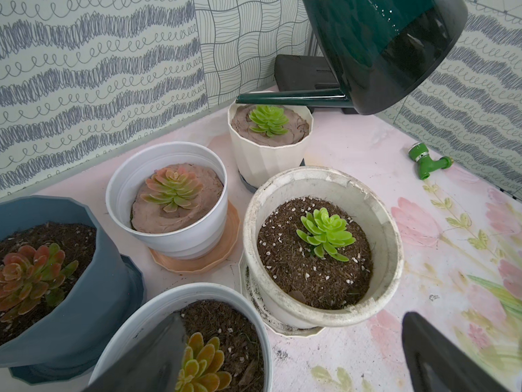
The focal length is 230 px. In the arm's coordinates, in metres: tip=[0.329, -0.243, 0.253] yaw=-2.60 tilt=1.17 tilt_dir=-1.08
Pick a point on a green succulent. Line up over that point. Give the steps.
Green succulent: at (325, 233)
Going straight down, the gripper lands at: (274, 376)
Gap right in the image: about 0.048 m
Gap up in the image: about 0.110 m
Image right, in the arm's axes = (cos(yaw), sin(yaw)) = (cos(-2.60), sin(-2.60)) = (-0.857, -0.516)
Image up, in the arm's axes = (-sin(yaw), cos(yaw)) = (0.516, -0.857)
Move = gap right * image right + gap up * image up = 0.048 * (-0.857, -0.516) + 0.110 * (0.516, -0.857) = (0.016, -0.119) m
New position = tip + move = (0.329, -0.243) + (0.016, -0.119) = (0.345, -0.362) m
Length of the move = sqrt(0.016^2 + (-0.119)^2) = 0.120 m
Lined up to begin with (within 0.02 m)? 0.120 >= 0.02, so no
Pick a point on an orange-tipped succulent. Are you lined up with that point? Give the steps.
Orange-tipped succulent: at (201, 365)
Going straight down, the gripper lands at: (274, 376)
Gap right in the image: about -0.060 m
Gap up in the image: about -0.003 m
Image right, in the arm's axes = (cos(yaw), sin(yaw)) = (cos(-2.60), sin(-2.60)) = (-0.857, -0.516)
Image up, in the arm's axes = (-sin(yaw), cos(yaw)) = (0.516, -0.857)
Move = gap right * image right + gap up * image up = -0.060 * (-0.857, -0.516) + (-0.003) * (0.516, -0.857) = (0.050, 0.034) m
New position = tip + move = (0.329, -0.243) + (0.050, 0.034) = (0.379, -0.209) m
Length of the move = sqrt(0.050^2 + 0.034^2) = 0.060 m
Lined up (within 0.02 m)? 0.060 >= 0.02, so no
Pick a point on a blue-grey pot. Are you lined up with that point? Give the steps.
Blue-grey pot: at (82, 282)
Going straight down, the gripper lands at: (274, 376)
Gap right in the image: about -0.166 m
Gap up in the image: about 0.048 m
Image right, in the arm's axes = (cos(yaw), sin(yaw)) = (cos(-2.60), sin(-2.60)) = (-0.857, -0.516)
Image up, in the arm's axes = (-sin(yaw), cos(yaw)) = (0.516, -0.857)
Move = gap right * image right + gap up * image up = -0.166 * (-0.857, -0.516) + 0.048 * (0.516, -0.857) = (0.167, 0.045) m
New position = tip + move = (0.329, -0.243) + (0.167, 0.045) = (0.496, -0.198) m
Length of the move = sqrt(0.167^2 + 0.045^2) = 0.173 m
Lined up (within 0.02 m)? 0.173 >= 0.02, so no
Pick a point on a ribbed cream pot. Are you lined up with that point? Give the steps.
Ribbed cream pot: at (269, 158)
Going straight down, the gripper lands at: (274, 376)
Gap right in the image: about -0.023 m
Gap up in the image: about 0.231 m
Image right, in the arm's axes = (cos(yaw), sin(yaw)) = (cos(-2.60), sin(-2.60)) = (-0.857, -0.516)
Image up, in the arm's axes = (-sin(yaw), cos(yaw)) = (0.516, -0.857)
Move = gap right * image right + gap up * image up = -0.023 * (-0.857, -0.516) + 0.231 * (0.516, -0.857) = (0.139, -0.186) m
New position = tip + move = (0.329, -0.243) + (0.139, -0.186) = (0.468, -0.429) m
Length of the move = sqrt(0.139^2 + (-0.186)^2) = 0.232 m
Lined up (within 0.02 m)? 0.232 >= 0.02, so no
